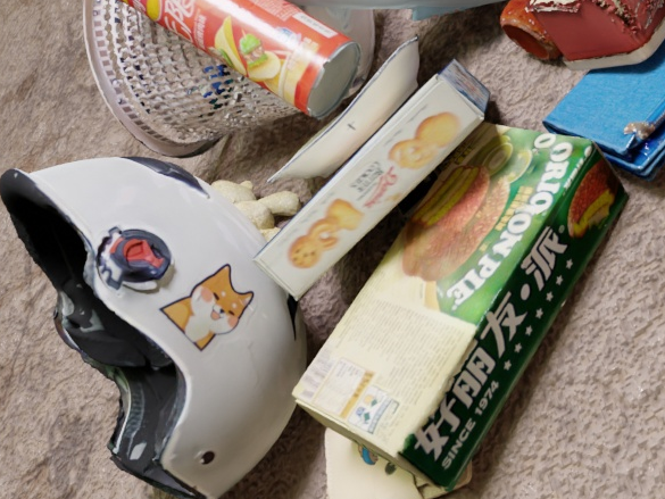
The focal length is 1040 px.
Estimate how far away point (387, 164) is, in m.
0.74
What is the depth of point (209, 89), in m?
1.10
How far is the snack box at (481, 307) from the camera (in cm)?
69.3
